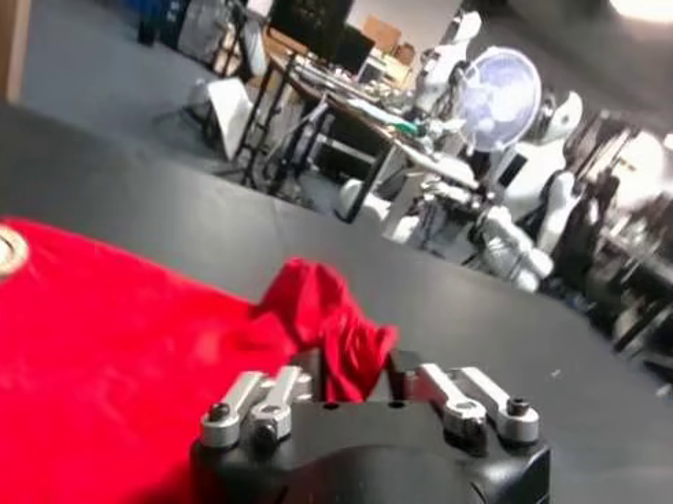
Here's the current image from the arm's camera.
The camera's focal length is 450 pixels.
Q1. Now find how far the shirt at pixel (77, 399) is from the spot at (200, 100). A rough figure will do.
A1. 3.7 m

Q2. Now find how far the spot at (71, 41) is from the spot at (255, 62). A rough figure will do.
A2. 1.7 m

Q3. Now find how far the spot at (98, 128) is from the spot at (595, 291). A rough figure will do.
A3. 3.2 m

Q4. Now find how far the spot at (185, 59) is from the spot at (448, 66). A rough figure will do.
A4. 3.8 m

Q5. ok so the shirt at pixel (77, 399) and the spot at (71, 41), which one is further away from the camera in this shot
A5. the spot at (71, 41)

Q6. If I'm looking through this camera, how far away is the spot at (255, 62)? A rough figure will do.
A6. 3.6 m

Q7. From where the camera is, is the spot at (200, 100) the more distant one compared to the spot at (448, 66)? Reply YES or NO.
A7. YES

